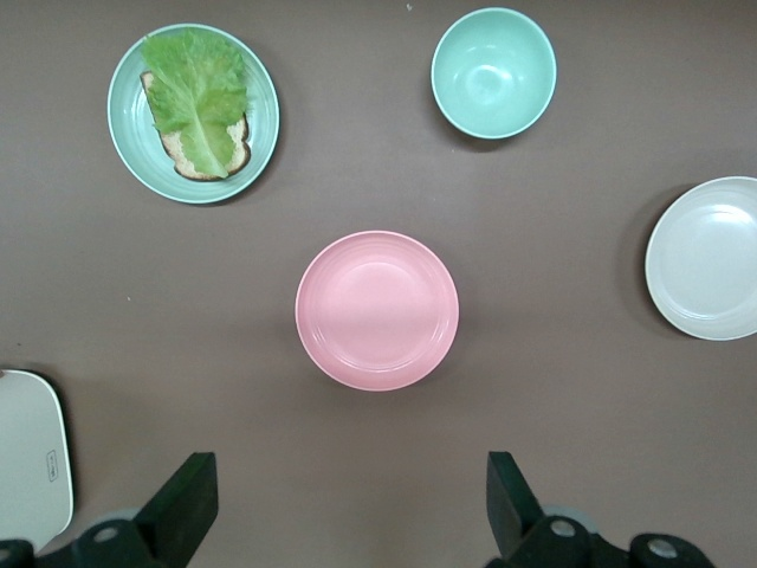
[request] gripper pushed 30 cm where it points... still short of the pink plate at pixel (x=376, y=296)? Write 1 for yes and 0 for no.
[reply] 1
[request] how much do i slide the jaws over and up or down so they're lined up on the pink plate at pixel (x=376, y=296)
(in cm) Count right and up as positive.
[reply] [+0.3, +1.7]
